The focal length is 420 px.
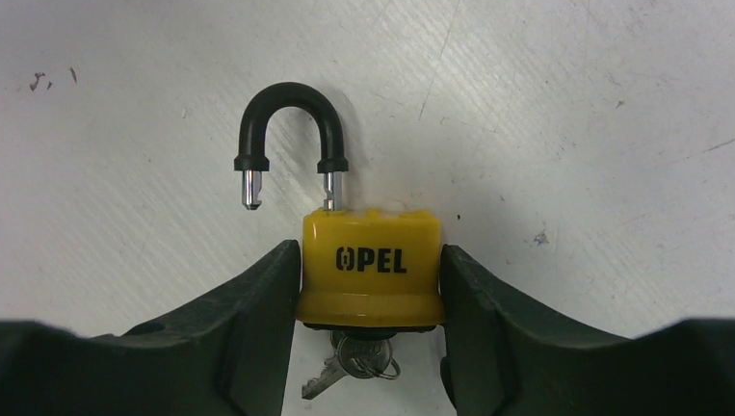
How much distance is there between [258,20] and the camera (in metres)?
0.148

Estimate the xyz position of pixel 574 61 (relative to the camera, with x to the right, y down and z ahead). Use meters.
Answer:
(0.069, -0.049, 0.136)

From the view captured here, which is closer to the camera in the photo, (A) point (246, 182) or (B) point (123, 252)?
(A) point (246, 182)

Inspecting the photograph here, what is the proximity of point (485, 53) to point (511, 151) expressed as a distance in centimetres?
3.5

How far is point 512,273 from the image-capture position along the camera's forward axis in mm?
152

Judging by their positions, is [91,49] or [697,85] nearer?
[697,85]

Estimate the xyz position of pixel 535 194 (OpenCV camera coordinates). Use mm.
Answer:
(59, -5, 145)

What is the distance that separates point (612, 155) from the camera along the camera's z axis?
0.139 meters

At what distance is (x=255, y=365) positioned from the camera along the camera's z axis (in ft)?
0.307

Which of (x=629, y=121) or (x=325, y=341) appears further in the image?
(x=325, y=341)

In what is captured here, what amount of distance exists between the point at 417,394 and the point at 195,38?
160 mm

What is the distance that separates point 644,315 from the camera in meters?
0.147

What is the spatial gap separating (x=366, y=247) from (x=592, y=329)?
0.070m

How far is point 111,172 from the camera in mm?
167

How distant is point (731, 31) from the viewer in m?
0.128

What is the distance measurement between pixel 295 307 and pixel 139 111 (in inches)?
3.86

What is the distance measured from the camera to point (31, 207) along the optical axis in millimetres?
175

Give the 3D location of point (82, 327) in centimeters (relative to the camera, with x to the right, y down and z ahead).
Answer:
(-12.3, 5.2, 18.2)

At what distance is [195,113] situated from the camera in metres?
0.158

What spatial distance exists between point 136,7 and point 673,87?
7.49 inches

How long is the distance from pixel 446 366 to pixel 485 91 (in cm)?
10.2
